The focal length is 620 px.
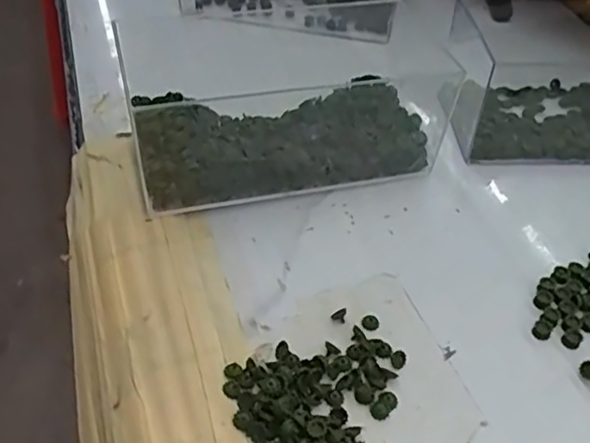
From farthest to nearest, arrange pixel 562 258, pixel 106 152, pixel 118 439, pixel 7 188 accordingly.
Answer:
pixel 7 188 → pixel 106 152 → pixel 562 258 → pixel 118 439

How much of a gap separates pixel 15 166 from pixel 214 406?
1.243m

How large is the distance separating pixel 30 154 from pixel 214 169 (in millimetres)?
1136

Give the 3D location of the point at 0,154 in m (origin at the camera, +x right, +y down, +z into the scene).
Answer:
(-0.612, -0.139, 1.286)

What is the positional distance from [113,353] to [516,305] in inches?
7.68

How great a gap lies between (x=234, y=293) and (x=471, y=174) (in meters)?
0.163

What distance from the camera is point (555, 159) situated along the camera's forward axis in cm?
38.3

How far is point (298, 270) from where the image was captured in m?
0.323

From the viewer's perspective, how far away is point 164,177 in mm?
336

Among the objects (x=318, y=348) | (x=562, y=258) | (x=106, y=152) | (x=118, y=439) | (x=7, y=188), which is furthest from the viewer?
(x=7, y=188)

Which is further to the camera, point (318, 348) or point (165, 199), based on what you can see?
point (165, 199)

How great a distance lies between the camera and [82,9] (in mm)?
474

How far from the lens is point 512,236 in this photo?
339mm

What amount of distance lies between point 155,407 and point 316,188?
155 mm

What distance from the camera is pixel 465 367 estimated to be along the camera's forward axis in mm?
286

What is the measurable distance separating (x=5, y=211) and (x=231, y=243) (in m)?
1.247

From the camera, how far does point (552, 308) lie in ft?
1.002

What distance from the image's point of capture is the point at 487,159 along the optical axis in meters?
0.379

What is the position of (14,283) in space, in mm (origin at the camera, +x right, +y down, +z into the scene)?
(-538, 118, 1186)

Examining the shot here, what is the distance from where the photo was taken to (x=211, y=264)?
0.323 meters

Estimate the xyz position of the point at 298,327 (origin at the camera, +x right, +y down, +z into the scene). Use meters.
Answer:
(0.002, 0.051, 0.295)

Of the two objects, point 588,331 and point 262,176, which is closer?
point 588,331

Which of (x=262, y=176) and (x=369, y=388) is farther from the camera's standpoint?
(x=262, y=176)
